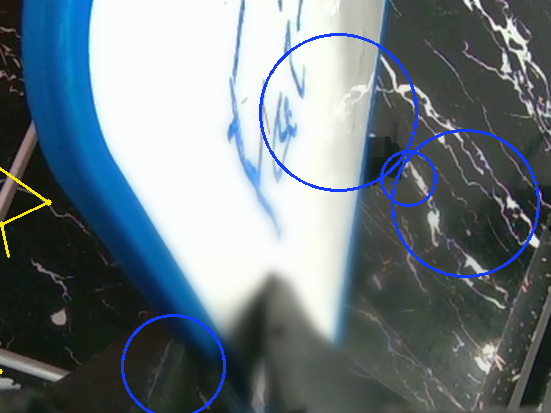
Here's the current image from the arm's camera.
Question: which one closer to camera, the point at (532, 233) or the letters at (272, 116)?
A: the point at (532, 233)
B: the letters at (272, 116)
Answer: B

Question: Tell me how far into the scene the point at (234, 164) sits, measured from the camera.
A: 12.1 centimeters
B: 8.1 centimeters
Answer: A

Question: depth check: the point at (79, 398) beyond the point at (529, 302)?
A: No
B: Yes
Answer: A

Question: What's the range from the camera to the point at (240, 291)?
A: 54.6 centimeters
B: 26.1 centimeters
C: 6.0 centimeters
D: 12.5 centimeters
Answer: D

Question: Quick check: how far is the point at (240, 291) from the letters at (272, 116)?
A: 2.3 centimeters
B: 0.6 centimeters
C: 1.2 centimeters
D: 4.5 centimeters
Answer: D

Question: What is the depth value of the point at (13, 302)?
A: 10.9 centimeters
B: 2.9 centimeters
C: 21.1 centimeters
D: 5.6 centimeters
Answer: C

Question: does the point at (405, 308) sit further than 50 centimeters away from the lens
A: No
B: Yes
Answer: A

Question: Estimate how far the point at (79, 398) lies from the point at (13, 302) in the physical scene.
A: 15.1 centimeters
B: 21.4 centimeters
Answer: A

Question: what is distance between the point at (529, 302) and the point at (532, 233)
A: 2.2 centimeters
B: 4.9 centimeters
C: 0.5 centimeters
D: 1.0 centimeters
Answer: B

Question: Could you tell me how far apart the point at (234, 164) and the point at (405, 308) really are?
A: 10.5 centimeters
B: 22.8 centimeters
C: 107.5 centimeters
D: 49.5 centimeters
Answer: B

